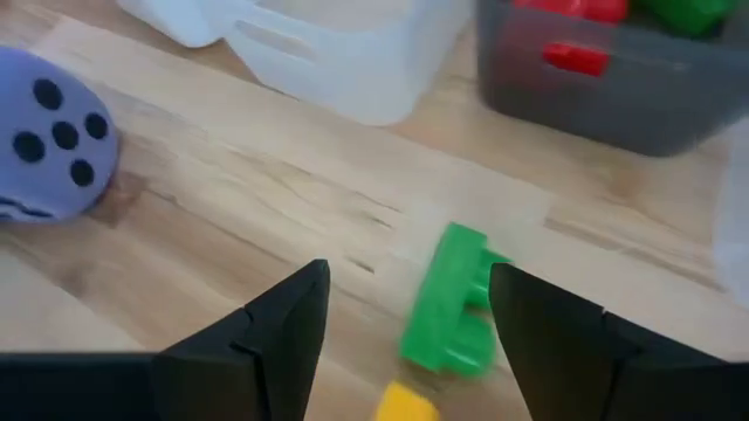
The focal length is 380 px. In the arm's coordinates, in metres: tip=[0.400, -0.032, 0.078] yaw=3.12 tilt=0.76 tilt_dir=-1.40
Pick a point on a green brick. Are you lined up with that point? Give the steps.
Green brick: pixel (451, 297)
Spot straight below the gripper: (423, 305)
Gap right in the picture ≈ 0.012 m
Gap up in the picture ≈ 0.003 m
Picture right, in the arm's axes = (cos(yaw), sin(yaw)) = (cos(3.12), sin(3.12)) = (-1.000, 0.022)
Picture up, in the arm's axes = (-sin(yaw), cos(yaw)) = (-0.022, -1.000)
Move = gap right × picture right + gap up × picture up = 0.012 × (-1.000, 0.022) + 0.003 × (-0.022, -1.000) = (-0.012, -0.003) m
Target = tip + move = (0.400, -0.032) + (-0.012, -0.003) = (0.388, -0.035) m
Length of the move = √((-0.012)² + (-0.003)²) = 0.012 m
Lined up (within 0.02 m)? 0.012 < 0.02, so yes
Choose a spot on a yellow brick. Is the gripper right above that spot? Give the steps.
Yellow brick: pixel (403, 402)
Spot straight below the gripper: (423, 305)
Gap right in the picture ≈ -0.009 m
Gap up in the picture ≈ -0.038 m
Picture right, in the arm's axes = (cos(yaw), sin(yaw)) = (cos(3.12), sin(3.12)) = (-1.000, 0.022)
Picture up, in the arm's axes = (-sin(yaw), cos(yaw)) = (-0.022, -1.000)
Move = gap right × picture right + gap up × picture up = -0.009 × (-1.000, 0.022) + (-0.038) × (-0.022, -1.000) = (0.010, 0.038) m
Target = tip + move = (0.400, -0.032) + (0.010, 0.038) = (0.410, 0.006) m
Length of the move = √(0.010² + 0.038²) = 0.039 m
Lined up (within 0.02 m)? 0.039 ≥ 0.02, so no
